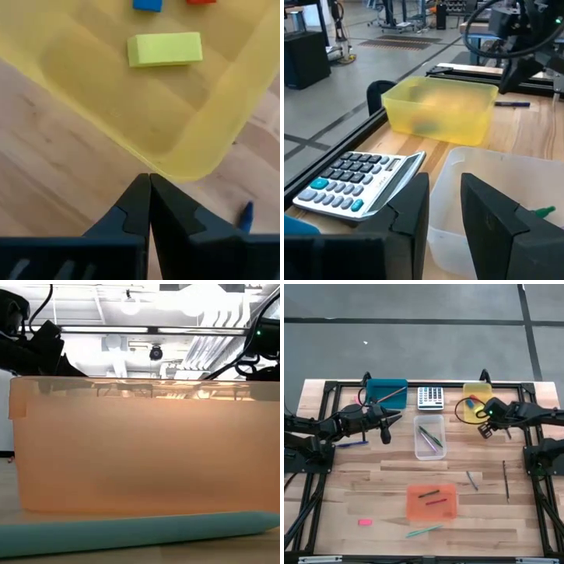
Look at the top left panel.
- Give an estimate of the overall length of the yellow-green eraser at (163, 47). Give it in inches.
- 2.0 inches.
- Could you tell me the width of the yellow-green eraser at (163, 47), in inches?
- 0.9 inches.
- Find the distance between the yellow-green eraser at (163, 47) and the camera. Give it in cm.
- 17.3 centimetres.
